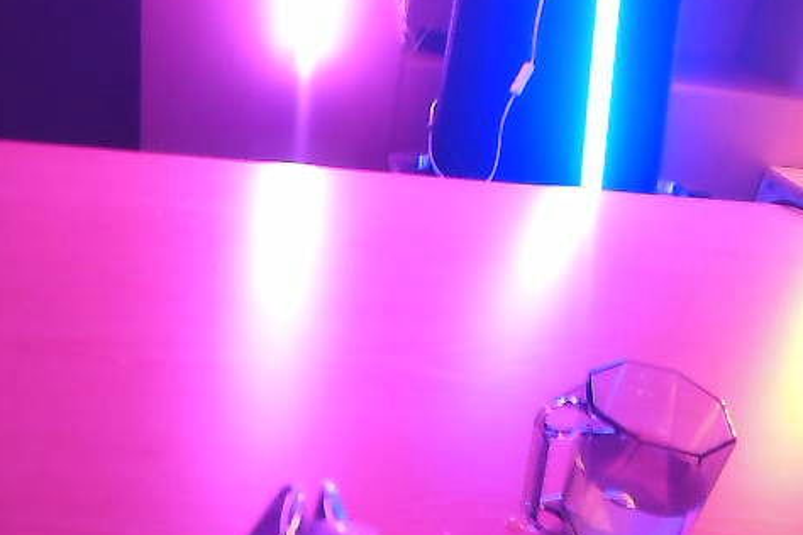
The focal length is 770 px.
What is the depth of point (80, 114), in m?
1.681
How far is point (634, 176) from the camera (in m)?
1.557
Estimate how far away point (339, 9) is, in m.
1.552
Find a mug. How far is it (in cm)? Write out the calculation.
Pixel: (639, 478)
Edge pixels: (535, 418), (701, 506)
Size in the image = sqrt((701 - 535)^2 + (506 - 418)^2) = 188 px
Real size: about 9.8 cm
Distance = focal length * real size / size in the image = 770 * 9.8 / 188 = 40.1 cm
